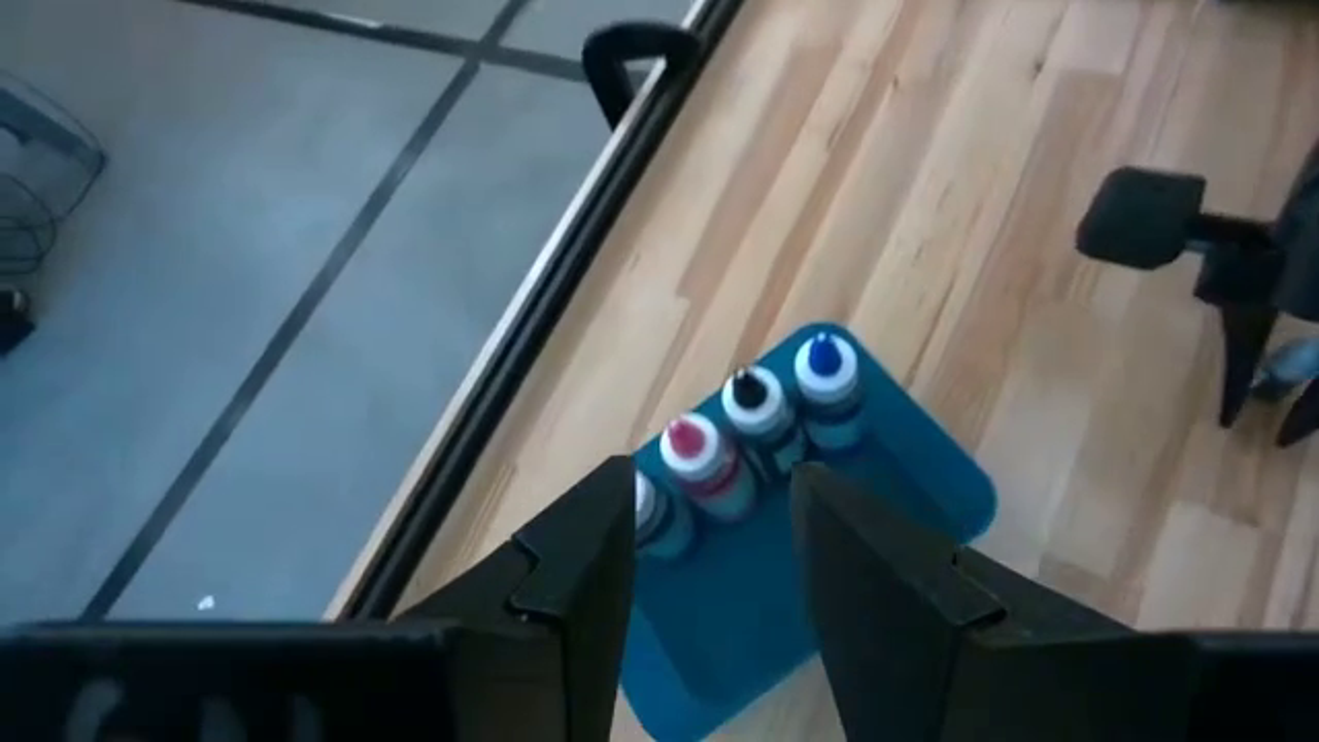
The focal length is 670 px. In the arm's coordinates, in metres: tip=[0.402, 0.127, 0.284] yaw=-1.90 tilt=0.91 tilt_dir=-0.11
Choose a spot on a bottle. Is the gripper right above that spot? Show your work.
Bottle: at (753, 398)
Where the gripper would land: (831, 680)
Error right in the picture: about -0.016 m
Error up in the picture: about 0.110 m
Picture right, in the arm's axes = (cos(yaw), sin(yaw)) = (cos(-1.90), sin(-1.90)) = (-0.323, -0.946)
Picture up, in the arm's axes = (-sin(yaw), cos(yaw)) = (0.946, -0.323)
Move = error right * picture right + error up * picture up = -0.016 * (-0.323, -0.946) + 0.110 * (0.946, -0.323) = (0.109, -0.020) m
New position = tip + move = (0.402, 0.127) + (0.109, -0.020) = (0.511, 0.107) m
Length of the move = sqrt(0.109^2 + (-0.020)^2) = 0.111 m
Lined up (within 0.02 m)? 0.111 >= 0.02, so no
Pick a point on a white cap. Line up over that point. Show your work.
White cap: at (693, 466)
Where the gripper would land: (831, 680)
Error right in the picture: about -0.047 m
Error up in the picture: about 0.082 m
Picture right, in the arm's axes = (cos(yaw), sin(yaw)) = (cos(-1.90), sin(-1.90)) = (-0.323, -0.946)
Picture up, in the arm's axes = (-sin(yaw), cos(yaw)) = (0.946, -0.323)
Move = error right * picture right + error up * picture up = -0.047 * (-0.323, -0.946) + 0.082 * (0.946, -0.323) = (0.093, 0.018) m
New position = tip + move = (0.402, 0.127) + (0.093, 0.018) = (0.495, 0.145) m
Length of the move = sqrt(0.093^2 + 0.018^2) = 0.095 m
Lined up already (within 0.02 m)? 0.095 >= 0.02, so no
